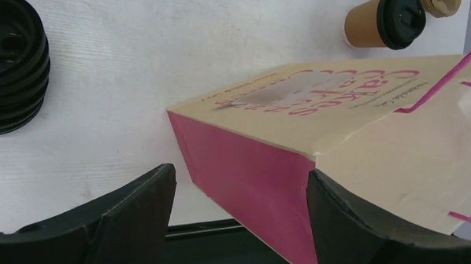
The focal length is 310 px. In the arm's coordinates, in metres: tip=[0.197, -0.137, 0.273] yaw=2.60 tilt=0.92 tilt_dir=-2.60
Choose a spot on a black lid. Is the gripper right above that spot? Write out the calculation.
Black lid: at (399, 13)
Spot straight below the gripper: (134, 131)
Error right in the picture ≈ 0.337 m
Error up in the picture ≈ 0.161 m
Picture right, in the arm's axes = (cos(yaw), sin(yaw)) = (cos(2.60), sin(2.60)) = (-0.857, 0.516)
Picture up, in the arm's axes = (-sin(yaw), cos(yaw)) = (-0.516, -0.857)
Move = error right * picture right + error up * picture up = 0.337 * (-0.857, 0.516) + 0.161 * (-0.516, -0.857) = (-0.372, 0.036) m
New position = tip + move = (0.197, -0.137) + (-0.372, 0.036) = (-0.175, -0.101) m
Distance to move = sqrt((-0.372)^2 + 0.036^2) = 0.374 m
Lined up (within 0.02 m)? 0.374 >= 0.02, so no
